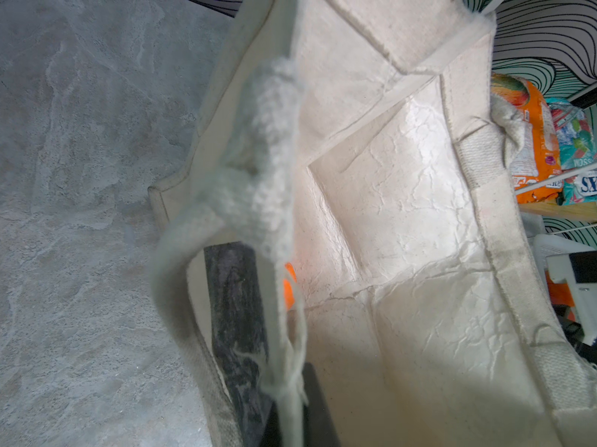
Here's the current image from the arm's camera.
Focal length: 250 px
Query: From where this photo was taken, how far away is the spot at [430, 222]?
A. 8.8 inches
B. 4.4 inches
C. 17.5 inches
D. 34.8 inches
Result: A. 8.8 inches
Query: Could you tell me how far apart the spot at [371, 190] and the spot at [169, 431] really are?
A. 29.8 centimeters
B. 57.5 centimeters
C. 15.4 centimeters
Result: A. 29.8 centimeters
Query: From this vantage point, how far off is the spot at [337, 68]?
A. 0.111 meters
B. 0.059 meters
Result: A. 0.111 meters
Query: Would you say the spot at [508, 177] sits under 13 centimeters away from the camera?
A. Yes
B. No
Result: B. No
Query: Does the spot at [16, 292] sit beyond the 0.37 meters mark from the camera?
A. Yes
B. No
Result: B. No
